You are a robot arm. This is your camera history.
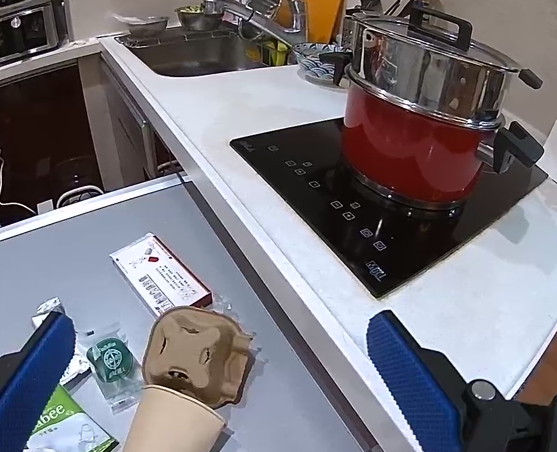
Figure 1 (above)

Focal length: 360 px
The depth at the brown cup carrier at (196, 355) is 31 cm.
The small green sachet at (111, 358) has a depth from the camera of 32 cm.
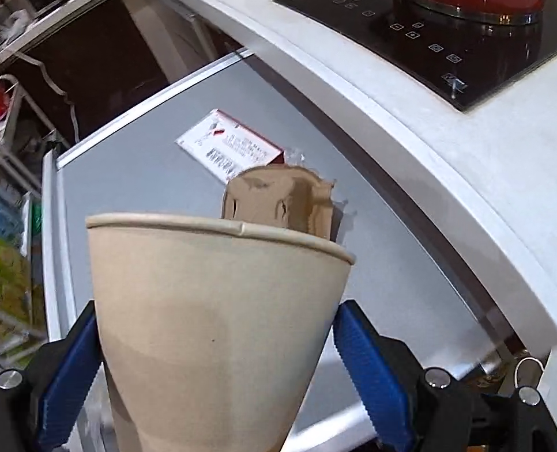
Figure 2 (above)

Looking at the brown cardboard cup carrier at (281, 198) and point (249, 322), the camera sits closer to point (249, 322).
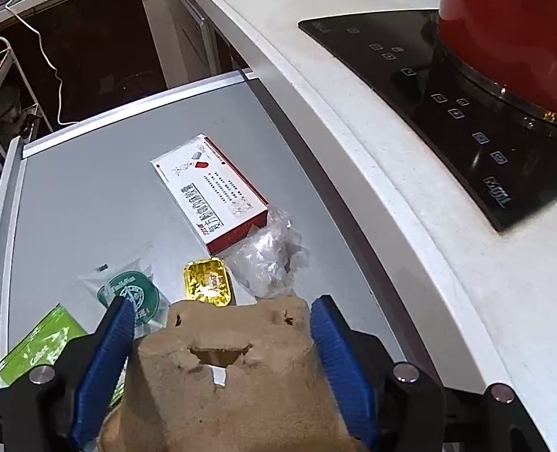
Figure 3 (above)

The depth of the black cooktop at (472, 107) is 24 cm.
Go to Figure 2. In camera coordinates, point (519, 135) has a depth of 20 cm.
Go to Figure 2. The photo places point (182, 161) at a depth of 44 cm.
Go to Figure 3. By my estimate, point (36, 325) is 27 cm from the camera.
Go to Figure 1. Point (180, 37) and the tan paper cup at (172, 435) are 121 cm apart.
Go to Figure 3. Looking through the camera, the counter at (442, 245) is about 18 cm away.
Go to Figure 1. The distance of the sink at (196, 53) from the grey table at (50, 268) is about 102 cm.
